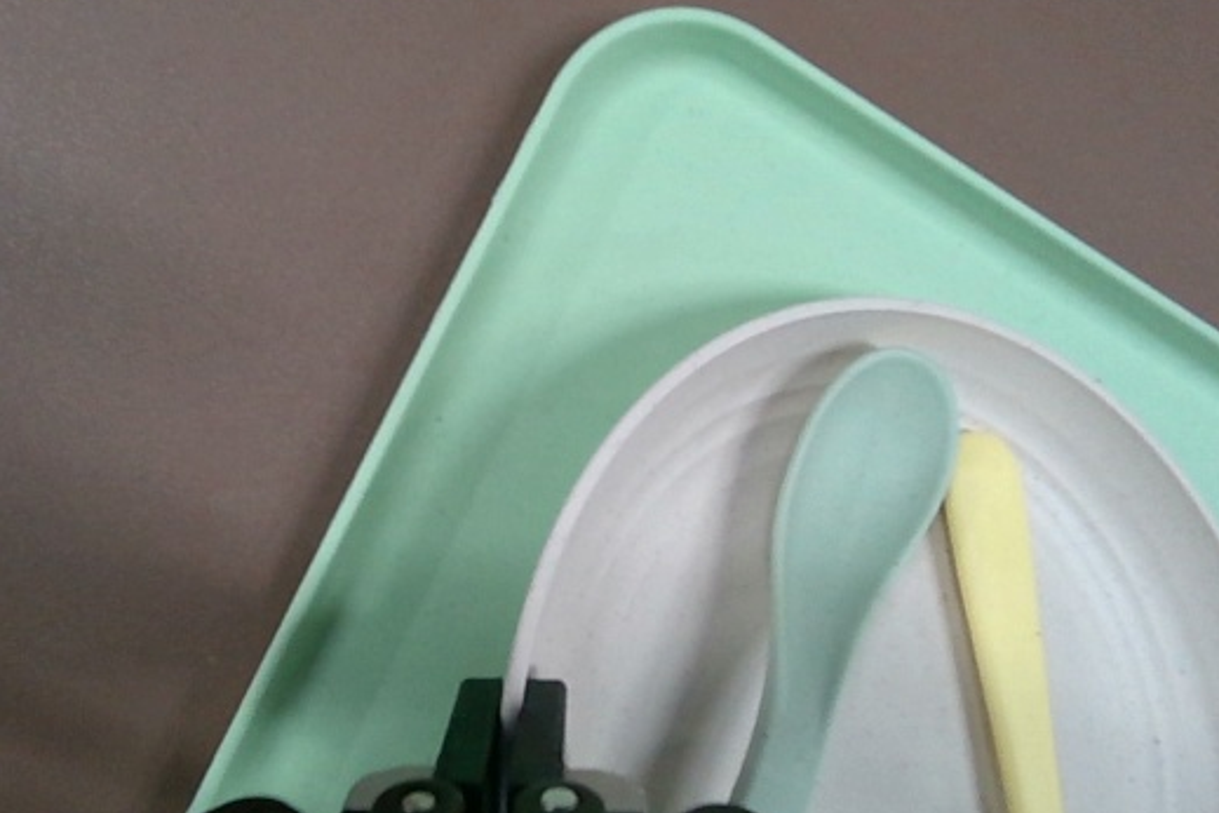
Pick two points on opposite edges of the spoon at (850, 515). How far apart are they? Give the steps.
True size ≈ 9.3 cm
Edge pixels: (747, 753), (920, 355)
Apparent size = √((920 − 747)² + (753 − 355)²) = 434 px
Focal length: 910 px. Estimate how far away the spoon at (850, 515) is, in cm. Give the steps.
Depth = focal length × true size / apparent size = 910 × 9.3 / 434 = 19.5 cm
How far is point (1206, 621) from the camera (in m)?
0.206
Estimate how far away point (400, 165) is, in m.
0.190
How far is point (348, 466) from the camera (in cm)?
18.9
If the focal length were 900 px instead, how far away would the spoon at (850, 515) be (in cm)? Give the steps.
Depth = focal length × true size / apparent size = 900 × 9.3 / 434 = 19.3 cm
